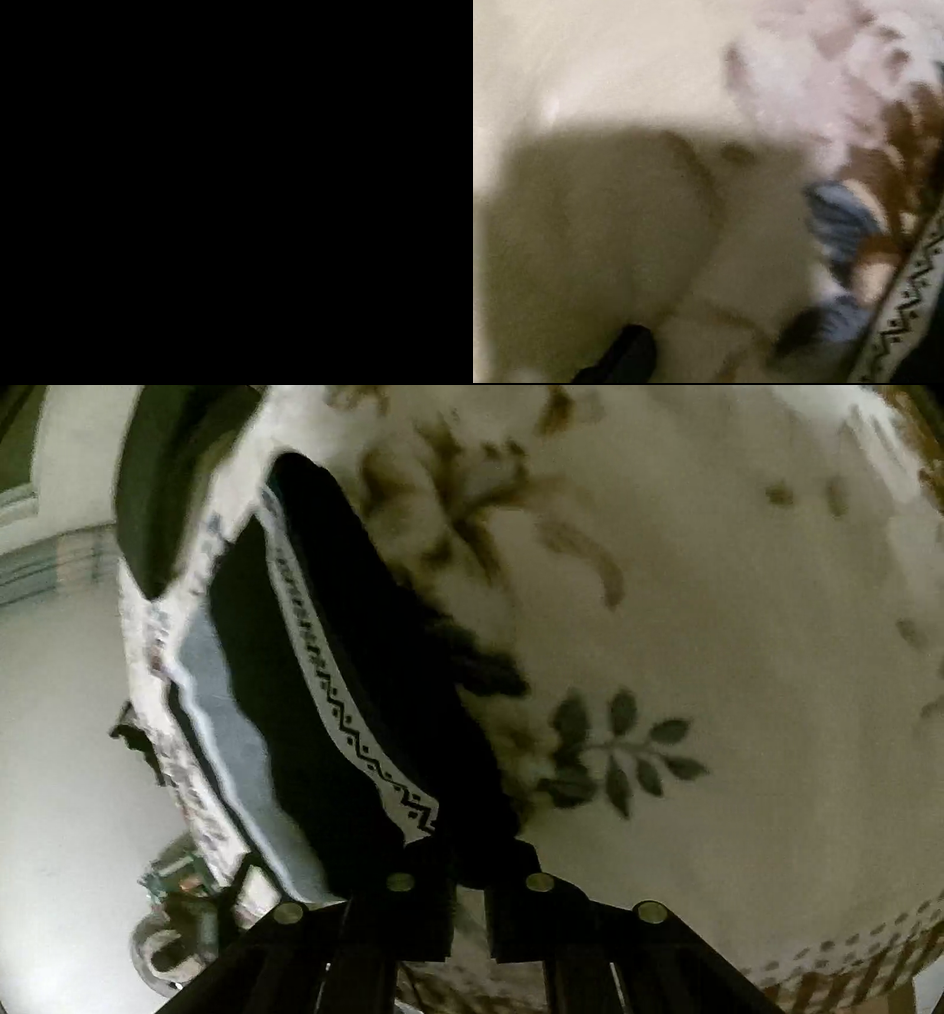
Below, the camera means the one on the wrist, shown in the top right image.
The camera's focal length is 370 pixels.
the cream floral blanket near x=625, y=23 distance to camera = 12.6 centimeters
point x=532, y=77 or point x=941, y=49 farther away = Point x=941, y=49
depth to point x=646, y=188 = 12.3 centimeters
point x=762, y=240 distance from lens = 13.1 centimeters
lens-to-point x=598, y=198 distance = 11.8 centimeters
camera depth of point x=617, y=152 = 12.1 centimeters
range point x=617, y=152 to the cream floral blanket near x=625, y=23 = 4.9 centimeters
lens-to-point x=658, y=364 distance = 11.6 centimeters
